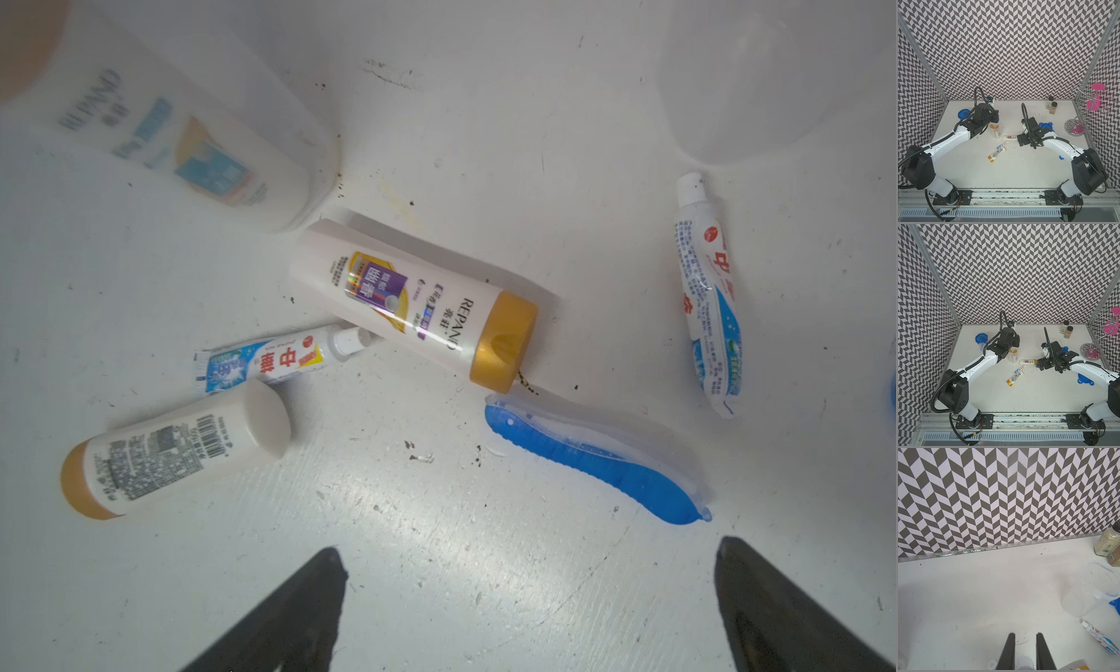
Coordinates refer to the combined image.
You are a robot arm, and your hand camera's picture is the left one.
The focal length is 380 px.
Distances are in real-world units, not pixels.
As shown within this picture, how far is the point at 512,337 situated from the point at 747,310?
0.360ft

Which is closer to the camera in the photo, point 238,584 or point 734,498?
point 734,498

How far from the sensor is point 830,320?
144 mm

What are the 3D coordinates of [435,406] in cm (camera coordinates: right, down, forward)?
(-0.4, 3.4, 19.3)

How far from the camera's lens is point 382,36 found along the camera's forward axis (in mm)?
221

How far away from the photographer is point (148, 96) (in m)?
0.142

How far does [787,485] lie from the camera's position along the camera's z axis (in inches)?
5.65

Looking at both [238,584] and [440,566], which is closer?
[440,566]

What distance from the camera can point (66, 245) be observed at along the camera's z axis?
10.52 inches

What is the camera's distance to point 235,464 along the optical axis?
20.3 cm

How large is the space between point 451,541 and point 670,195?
191 mm

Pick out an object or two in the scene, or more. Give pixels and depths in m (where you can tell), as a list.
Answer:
- blue toothbrush (592,459): 0.160 m
- gold-capped tube (406,308): 0.176 m
- cup (293,140)

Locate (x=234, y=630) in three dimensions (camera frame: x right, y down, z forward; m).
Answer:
(-0.038, 0.051, 0.074)

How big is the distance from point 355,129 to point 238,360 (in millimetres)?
132

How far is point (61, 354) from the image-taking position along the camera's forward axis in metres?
0.261

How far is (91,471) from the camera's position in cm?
21.5

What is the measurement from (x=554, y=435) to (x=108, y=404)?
0.835 feet

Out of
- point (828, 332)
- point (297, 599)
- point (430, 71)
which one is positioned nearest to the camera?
point (297, 599)
